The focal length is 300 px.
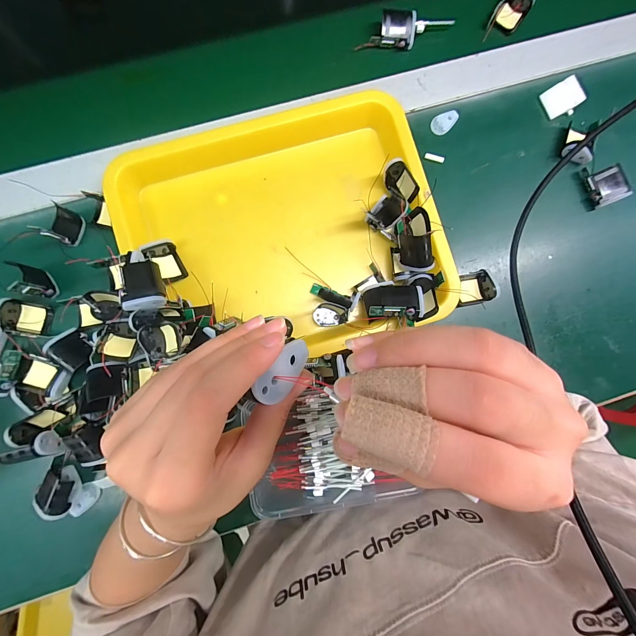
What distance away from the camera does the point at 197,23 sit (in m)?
0.477

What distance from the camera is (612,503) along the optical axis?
0.194 m

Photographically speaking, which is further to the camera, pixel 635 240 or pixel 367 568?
pixel 635 240

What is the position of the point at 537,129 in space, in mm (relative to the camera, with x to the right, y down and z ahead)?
(268, -230, 369)

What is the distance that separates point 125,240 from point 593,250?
1.742 ft

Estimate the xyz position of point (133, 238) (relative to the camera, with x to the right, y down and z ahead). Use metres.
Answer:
(-0.191, -0.083, 0.314)

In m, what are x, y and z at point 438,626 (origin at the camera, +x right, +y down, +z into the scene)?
(0.073, 0.186, 0.183)

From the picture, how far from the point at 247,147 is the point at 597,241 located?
16.93 inches

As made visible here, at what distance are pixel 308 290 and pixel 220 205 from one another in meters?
0.140

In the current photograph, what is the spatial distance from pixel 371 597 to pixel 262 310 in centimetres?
25.8

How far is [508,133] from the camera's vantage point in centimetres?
36.8

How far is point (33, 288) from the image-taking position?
11.82 inches

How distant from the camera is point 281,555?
273 millimetres

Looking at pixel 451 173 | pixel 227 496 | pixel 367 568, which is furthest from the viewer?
pixel 451 173

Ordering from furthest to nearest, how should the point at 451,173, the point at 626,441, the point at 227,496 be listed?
the point at 626,441
the point at 451,173
the point at 227,496

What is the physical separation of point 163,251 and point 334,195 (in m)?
0.199

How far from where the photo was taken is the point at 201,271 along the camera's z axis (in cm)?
33.8

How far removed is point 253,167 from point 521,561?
1.367 feet

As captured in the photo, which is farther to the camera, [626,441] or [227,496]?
[626,441]

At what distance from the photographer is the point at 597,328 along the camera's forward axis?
0.359m

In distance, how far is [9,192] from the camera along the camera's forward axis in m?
0.331

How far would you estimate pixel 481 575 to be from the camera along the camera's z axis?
0.623 ft

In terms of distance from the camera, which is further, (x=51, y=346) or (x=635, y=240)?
(x=635, y=240)
